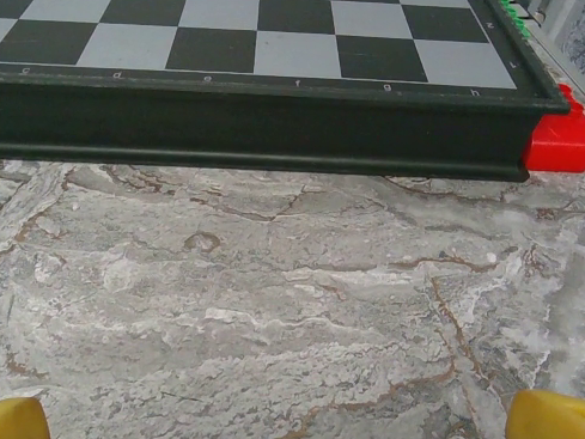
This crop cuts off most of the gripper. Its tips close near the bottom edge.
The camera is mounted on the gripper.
Gripper tips nearest to the chessboard at (382, 63) or the black-and-white checkered board at (387, 18)? Tell me briefly.
Closer one's the chessboard.
